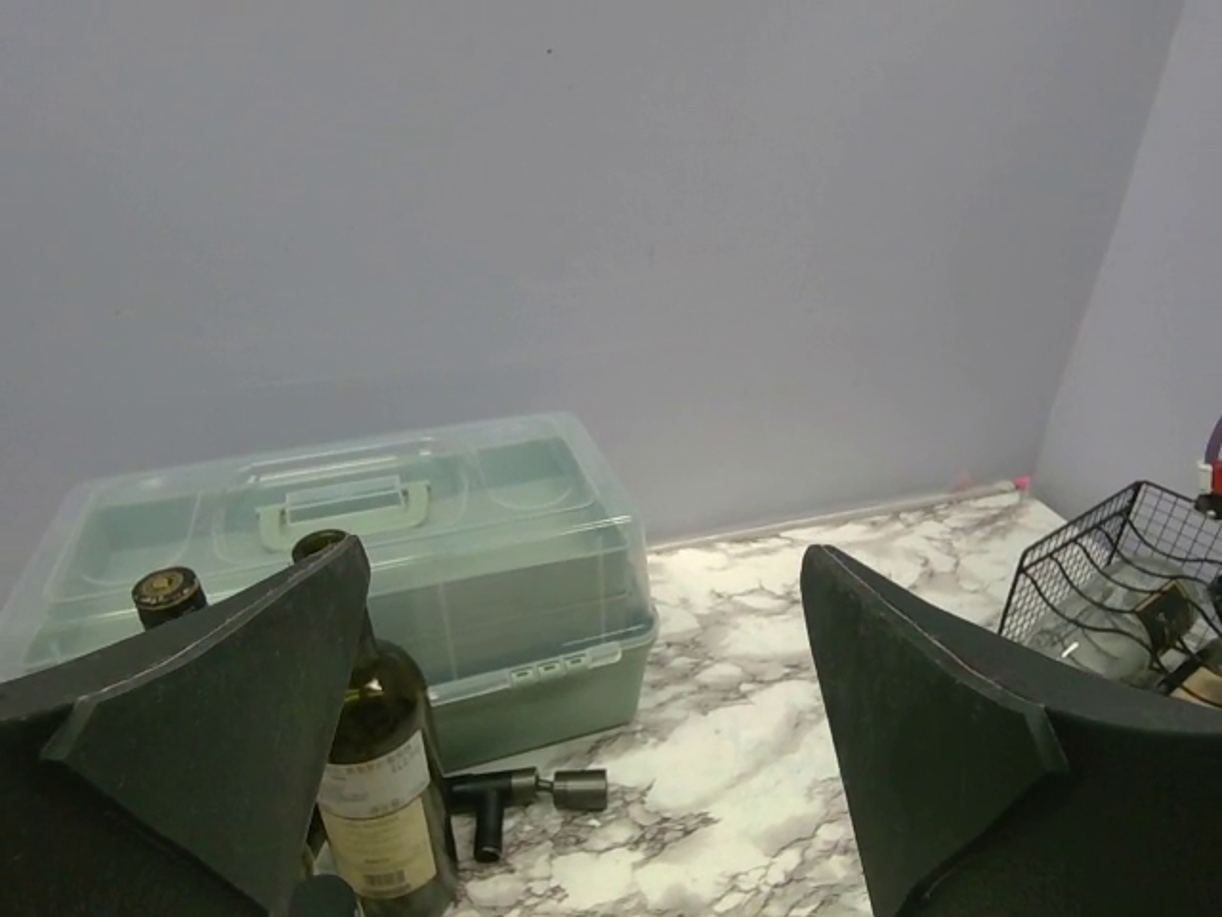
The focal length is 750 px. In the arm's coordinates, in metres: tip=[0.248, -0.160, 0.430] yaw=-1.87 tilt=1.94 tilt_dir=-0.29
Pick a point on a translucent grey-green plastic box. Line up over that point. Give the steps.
Translucent grey-green plastic box: pixel (459, 554)
Where the gripper would land: below the picture
Error right in the picture ~ -0.095 m
Error up in the picture ~ 0.285 m
Picture right, in the arm's axes = (cos(yaw), sin(yaw)) = (cos(-1.87), sin(-1.87)) = (-0.295, -0.956)
Picture up, in the arm's axes = (-sin(yaw), cos(yaw)) = (0.956, -0.295)
Move = error right * picture right + error up * picture up = -0.095 * (-0.295, -0.956) + 0.285 * (0.956, -0.295) = (0.300, 0.007) m
New position = tip + move = (0.248, -0.160) + (0.300, 0.007) = (0.548, -0.153) m
Distance to move = sqrt(0.300**2 + 0.007**2) = 0.300 m
Lined up before the move (within 0.02 m)? 0.300 >= 0.02, so no
